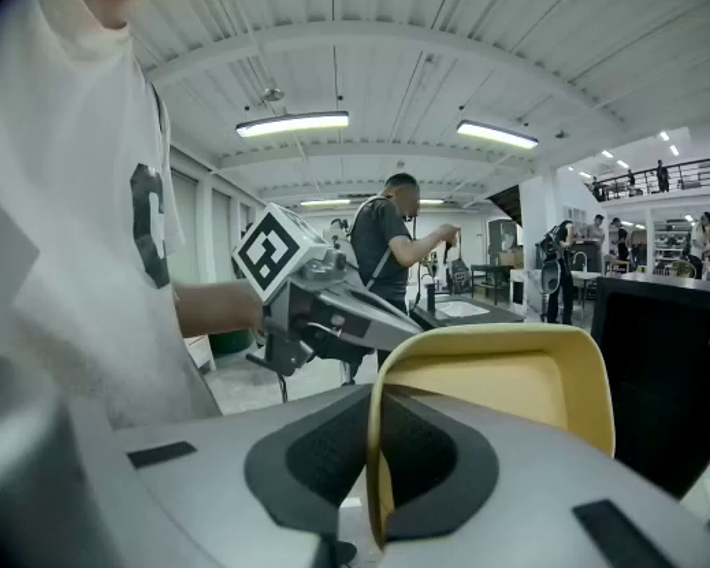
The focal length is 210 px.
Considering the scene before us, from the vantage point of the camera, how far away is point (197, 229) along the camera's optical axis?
8.924ft

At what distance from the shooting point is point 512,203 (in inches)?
154.65

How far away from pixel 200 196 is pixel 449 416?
12.519 ft

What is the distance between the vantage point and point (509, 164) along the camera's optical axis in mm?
2793

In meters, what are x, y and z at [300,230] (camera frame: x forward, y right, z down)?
(0.183, -0.050, -0.048)

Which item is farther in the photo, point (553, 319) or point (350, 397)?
point (553, 319)

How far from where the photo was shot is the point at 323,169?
3485mm

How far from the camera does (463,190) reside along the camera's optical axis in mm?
4090

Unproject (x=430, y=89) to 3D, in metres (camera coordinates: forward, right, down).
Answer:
(1.587, 0.728, -2.052)

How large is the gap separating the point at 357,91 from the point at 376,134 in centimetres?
91.5

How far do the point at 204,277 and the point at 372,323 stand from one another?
3424 mm

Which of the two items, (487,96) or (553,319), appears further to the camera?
(553,319)

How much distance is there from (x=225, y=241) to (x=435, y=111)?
3.987m

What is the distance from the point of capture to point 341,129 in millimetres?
2401

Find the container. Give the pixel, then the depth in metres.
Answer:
(521, 381), 0.117 metres

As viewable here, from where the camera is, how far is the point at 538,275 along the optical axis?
280.6 centimetres

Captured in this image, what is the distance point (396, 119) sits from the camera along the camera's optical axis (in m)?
2.175

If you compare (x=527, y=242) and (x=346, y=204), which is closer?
(x=527, y=242)
